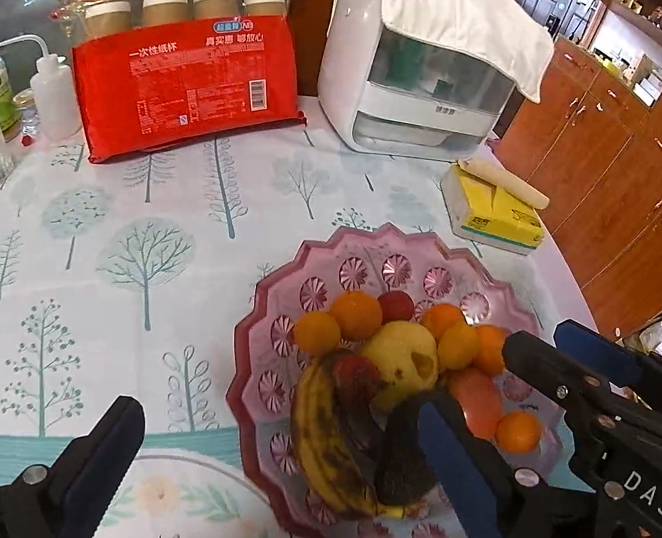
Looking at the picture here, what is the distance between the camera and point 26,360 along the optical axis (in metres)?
0.212

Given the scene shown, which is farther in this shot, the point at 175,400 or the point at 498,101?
the point at 498,101

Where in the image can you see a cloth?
[453,6]

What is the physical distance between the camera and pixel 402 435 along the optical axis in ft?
0.650

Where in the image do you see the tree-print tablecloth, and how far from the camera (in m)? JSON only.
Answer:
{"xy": [48, 270], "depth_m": 0.265}

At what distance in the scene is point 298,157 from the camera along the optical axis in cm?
44.9

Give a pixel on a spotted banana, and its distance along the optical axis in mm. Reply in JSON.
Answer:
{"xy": [318, 447], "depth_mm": 190}

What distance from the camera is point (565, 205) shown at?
1639 mm

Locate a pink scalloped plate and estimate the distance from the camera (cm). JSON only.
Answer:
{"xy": [387, 244], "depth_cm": 30.8}

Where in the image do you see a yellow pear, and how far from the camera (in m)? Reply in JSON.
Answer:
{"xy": [401, 357], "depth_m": 0.243}

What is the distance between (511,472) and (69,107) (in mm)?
571

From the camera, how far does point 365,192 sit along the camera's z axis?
0.438 meters

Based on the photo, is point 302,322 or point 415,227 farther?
point 415,227

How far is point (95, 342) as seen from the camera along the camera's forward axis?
24.4cm

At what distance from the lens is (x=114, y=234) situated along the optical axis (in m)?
0.310

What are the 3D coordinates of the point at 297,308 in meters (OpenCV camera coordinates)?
(-0.024, 0.029, 0.263)

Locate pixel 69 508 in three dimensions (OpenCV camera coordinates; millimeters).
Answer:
(-57, 54, 50)

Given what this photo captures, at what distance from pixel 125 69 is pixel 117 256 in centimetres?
21.4

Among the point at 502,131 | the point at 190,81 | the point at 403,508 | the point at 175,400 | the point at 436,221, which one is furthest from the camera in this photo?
the point at 502,131

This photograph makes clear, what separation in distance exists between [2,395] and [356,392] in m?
0.291

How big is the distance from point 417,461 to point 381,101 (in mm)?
385

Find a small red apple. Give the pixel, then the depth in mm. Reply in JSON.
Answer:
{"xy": [395, 306], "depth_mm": 285}

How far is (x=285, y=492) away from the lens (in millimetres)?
169
